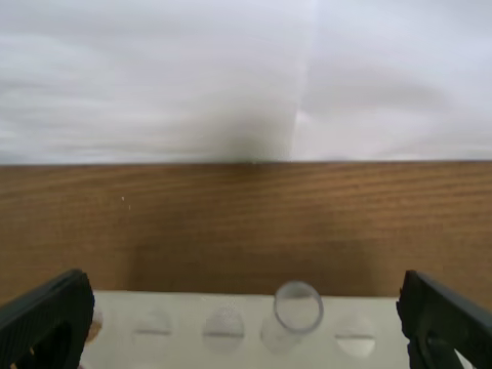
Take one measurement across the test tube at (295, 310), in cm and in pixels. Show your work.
Physical size ≈ 3.3 cm
Edges: (263, 343), (315, 290)
Size in pixels = √((315 - 263)² + (343 - 290)²) = 74 px
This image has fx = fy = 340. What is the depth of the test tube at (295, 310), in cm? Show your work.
Distance from the camera = focal length · physical size / size in pixels = 340 · 3.3 / 74 = 15.2 cm
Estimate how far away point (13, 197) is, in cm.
29.7
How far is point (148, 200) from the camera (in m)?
0.291
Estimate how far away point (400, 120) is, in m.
0.263
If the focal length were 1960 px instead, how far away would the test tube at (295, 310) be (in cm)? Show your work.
Distance from the camera = focal length · physical size / size in pixels = 1960 · 3.3 / 74 = 87.4 cm
